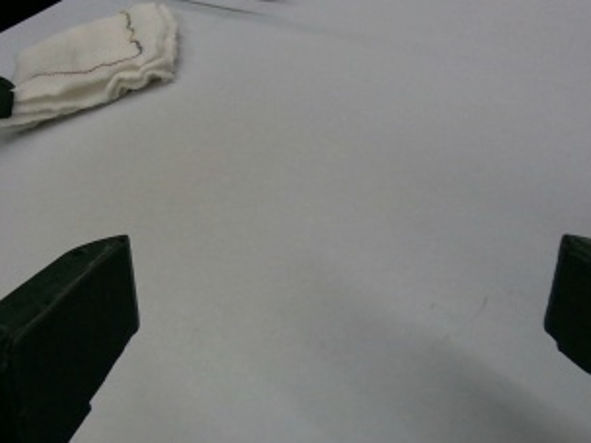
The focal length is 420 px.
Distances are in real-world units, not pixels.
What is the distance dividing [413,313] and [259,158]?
121 mm

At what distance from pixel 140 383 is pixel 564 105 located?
221 millimetres

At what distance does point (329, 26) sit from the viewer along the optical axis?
0.309m

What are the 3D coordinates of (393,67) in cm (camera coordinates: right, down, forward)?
(5.9, -9.3, 25.3)

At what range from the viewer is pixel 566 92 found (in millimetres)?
201

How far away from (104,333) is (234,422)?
3.15 inches

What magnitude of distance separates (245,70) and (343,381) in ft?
0.751

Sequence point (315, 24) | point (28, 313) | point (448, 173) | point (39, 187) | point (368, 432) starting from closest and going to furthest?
1. point (28, 313)
2. point (368, 432)
3. point (448, 173)
4. point (39, 187)
5. point (315, 24)

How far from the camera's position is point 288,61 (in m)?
0.290

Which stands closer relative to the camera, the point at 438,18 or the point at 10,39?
the point at 438,18

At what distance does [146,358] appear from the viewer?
16.6cm

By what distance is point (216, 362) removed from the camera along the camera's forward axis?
6.16 inches

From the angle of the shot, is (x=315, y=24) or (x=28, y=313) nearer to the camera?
(x=28, y=313)

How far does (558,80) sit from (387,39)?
4.29 inches

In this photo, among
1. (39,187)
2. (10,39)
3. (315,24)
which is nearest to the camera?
(39,187)

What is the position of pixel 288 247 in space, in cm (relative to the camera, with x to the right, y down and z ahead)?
(-0.3, 1.1, 18.3)

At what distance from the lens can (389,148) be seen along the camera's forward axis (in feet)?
0.680

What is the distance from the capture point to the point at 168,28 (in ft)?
1.180

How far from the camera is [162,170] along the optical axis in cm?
24.6

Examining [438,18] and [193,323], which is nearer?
[193,323]

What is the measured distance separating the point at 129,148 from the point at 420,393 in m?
0.224

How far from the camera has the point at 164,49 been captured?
1.108 feet

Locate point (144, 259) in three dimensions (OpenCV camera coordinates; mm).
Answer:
(-71, 18, 202)
